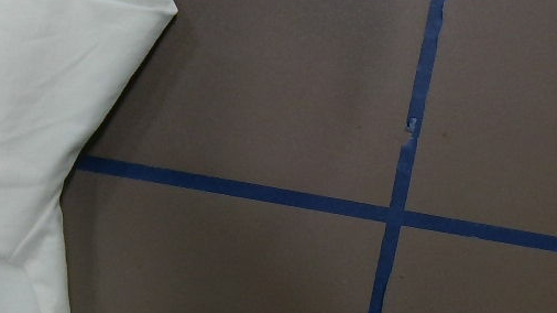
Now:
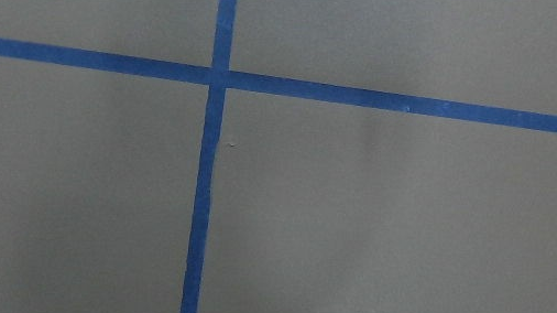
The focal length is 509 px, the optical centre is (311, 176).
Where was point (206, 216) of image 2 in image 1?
out of view
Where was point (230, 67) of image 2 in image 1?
[406, 208]
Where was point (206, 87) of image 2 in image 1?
[384, 224]
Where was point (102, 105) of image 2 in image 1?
[292, 237]
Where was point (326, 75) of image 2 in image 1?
[490, 217]
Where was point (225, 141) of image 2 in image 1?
[396, 272]
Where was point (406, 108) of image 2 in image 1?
out of view
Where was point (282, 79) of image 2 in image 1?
[451, 220]
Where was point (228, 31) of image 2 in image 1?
[406, 176]
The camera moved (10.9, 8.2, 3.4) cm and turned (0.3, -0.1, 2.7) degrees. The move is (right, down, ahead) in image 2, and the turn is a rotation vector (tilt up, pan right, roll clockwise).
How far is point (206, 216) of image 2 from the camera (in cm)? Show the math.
Match in image 1: out of view, so can't triangulate
Estimated depth ≈ 29.9 cm
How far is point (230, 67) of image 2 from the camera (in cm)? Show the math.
Match in image 1: (406, 208)
Lens distortion: small
Without the rotation = (406, 208) rotated by (-0.3, 0.1, -2.7) degrees = (408, 206)
Parallax in x = 408 - 230 = 178 px
Pixels from centre = 408 - 311 = 97 px
Depth = (focal length × move right - pixels from centre × move ahead) / parallax = (509 × 10.9 - 97 × 3.4) / 178 = (5548.1 - 329.8) / 178 = 5218.3 / 178 = 29.3 cm
